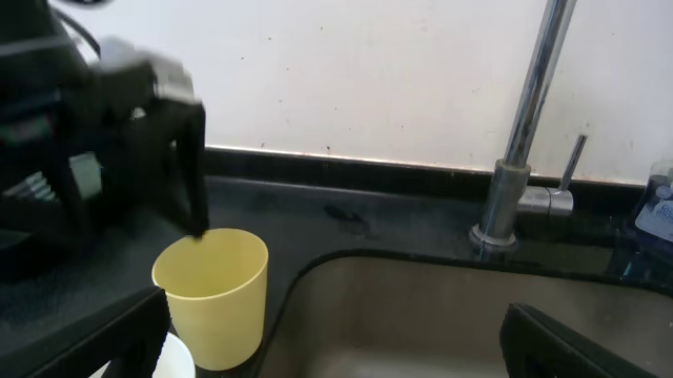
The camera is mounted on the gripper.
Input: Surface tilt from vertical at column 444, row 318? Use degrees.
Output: 7
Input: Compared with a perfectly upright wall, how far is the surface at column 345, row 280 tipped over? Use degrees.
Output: 10
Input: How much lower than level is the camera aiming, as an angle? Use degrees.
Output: 28
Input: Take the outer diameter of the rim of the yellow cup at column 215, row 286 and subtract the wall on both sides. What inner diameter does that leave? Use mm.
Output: 65
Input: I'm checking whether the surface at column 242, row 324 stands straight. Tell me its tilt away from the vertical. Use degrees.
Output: 4
